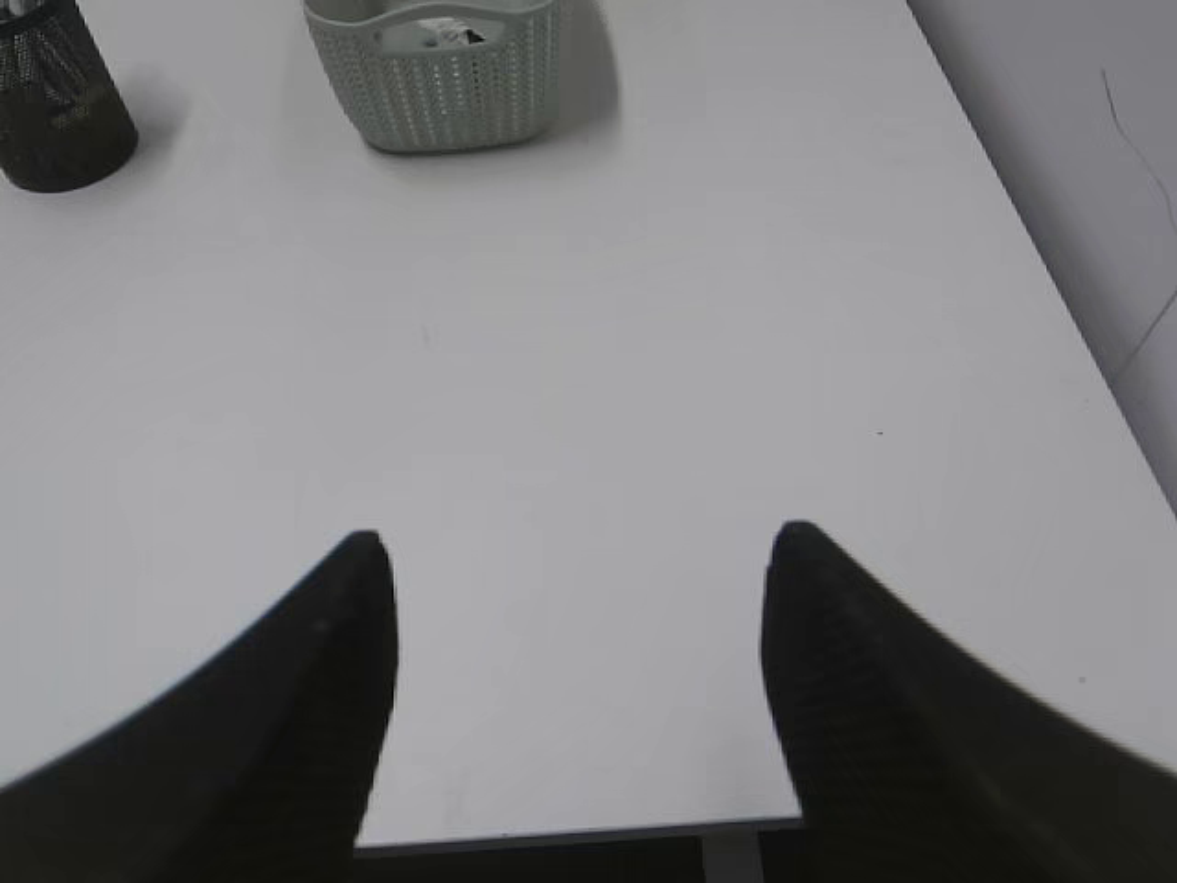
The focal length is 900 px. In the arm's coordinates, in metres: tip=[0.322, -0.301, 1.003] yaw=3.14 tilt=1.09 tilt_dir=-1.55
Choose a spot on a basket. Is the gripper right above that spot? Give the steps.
Basket: at (427, 74)
Spot straight below the gripper: below the picture
Offset right in the picture ≈ -0.084 m
Offset up in the picture ≈ 0.390 m
Picture right, in the arm's axes = (cos(yaw), sin(yaw)) = (cos(3.14), sin(3.14)) = (-1.000, 0.002)
Picture up, in the arm's axes = (-sin(yaw), cos(yaw)) = (-0.002, -1.000)
Move = offset right × picture right + offset up × picture up = -0.084 × (-1.000, 0.002) + 0.390 × (-0.002, -1.000) = (0.083, -0.390) m
Goal = tip + move = (0.322, -0.301) + (0.083, -0.390) = (0.405, -0.691) m
Length of the move = √(0.083² + (-0.390)²) = 0.399 m
Lined up (within 0.02 m)? 0.399 ≥ 0.02, so no
